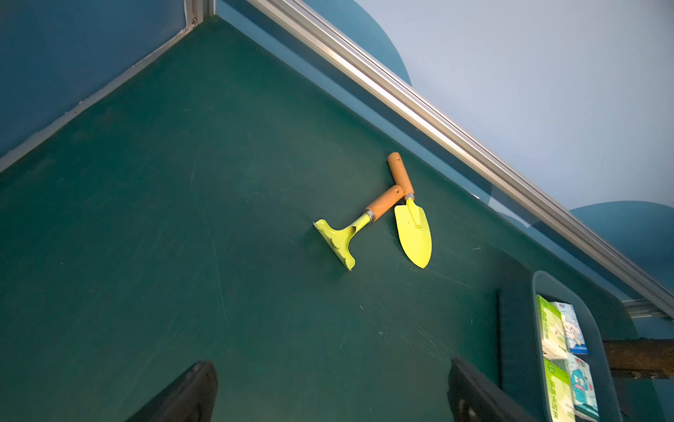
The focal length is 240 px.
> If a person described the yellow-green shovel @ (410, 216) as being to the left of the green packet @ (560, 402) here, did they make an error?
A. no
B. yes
A.
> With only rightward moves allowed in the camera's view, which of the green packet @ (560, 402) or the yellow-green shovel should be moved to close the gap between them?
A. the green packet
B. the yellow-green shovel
B.
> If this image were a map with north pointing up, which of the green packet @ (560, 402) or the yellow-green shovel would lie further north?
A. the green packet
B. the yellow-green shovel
B.
